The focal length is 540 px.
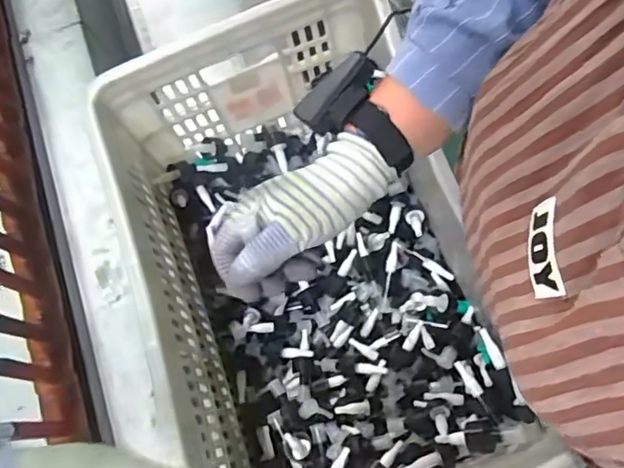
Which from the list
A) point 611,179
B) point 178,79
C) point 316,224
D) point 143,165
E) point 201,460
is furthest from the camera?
point 143,165

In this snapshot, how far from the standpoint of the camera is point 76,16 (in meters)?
0.77

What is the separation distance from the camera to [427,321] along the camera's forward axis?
0.66m

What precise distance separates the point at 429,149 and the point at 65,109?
50.2cm

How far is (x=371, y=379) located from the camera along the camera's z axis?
0.67m

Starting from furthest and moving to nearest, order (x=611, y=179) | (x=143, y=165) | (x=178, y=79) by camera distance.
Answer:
(x=143, y=165) → (x=178, y=79) → (x=611, y=179)

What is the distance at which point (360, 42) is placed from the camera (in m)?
0.68

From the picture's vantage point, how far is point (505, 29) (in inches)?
14.91

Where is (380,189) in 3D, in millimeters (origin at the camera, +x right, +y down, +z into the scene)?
(54, -35, 432)

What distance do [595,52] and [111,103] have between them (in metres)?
0.53

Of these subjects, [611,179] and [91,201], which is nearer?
[611,179]

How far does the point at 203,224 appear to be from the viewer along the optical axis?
0.75 metres

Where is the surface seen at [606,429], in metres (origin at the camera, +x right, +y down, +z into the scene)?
(0.135, 0.090, 0.250)

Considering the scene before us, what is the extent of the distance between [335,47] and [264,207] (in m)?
0.35

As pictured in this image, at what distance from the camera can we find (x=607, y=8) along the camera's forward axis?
0.24 meters

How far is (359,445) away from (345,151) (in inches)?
14.62

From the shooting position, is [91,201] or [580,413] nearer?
[580,413]

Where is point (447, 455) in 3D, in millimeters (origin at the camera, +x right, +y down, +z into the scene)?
(139, 228, 559)

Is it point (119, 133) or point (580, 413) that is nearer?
point (580, 413)

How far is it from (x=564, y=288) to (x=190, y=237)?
21.95 inches

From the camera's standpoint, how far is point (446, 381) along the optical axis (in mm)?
636

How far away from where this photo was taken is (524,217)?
0.30 metres

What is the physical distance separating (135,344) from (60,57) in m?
0.41
